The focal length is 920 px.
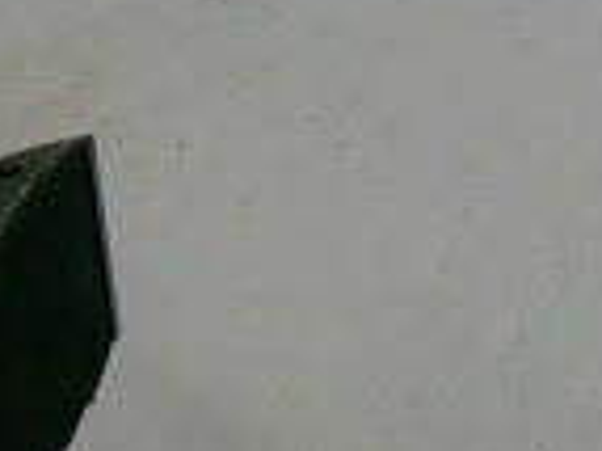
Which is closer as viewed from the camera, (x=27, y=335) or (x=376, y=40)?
(x=27, y=335)

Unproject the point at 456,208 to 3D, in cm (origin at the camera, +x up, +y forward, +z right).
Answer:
(0.4, 23.2, 4.0)

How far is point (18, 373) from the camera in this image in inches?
3.50

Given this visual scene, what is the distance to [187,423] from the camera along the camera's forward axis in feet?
0.626

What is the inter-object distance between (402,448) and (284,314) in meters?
0.044

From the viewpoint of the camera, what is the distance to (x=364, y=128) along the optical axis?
25.9 cm

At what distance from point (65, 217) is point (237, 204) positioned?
13.6cm

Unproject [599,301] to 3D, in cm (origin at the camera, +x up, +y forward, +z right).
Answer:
(-1.7, 20.6, 6.9)

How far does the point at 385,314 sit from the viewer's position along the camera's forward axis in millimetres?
208

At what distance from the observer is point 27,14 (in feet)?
1.041

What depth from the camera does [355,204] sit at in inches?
9.27

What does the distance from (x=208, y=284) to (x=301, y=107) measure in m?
0.072

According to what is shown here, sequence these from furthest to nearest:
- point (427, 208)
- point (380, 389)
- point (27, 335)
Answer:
point (427, 208), point (380, 389), point (27, 335)

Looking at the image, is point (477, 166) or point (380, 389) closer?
point (380, 389)

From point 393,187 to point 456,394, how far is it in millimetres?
67

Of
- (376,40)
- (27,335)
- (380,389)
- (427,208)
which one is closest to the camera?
(27,335)

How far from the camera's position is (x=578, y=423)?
0.183 meters

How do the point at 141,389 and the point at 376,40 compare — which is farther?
the point at 376,40

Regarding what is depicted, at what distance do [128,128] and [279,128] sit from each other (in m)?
0.043

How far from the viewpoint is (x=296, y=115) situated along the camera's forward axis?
0.870 ft

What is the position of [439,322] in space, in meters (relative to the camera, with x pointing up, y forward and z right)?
(-0.022, 0.205, 0.032)

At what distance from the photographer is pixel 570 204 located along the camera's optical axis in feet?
0.754

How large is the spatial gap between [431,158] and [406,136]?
1.1 cm
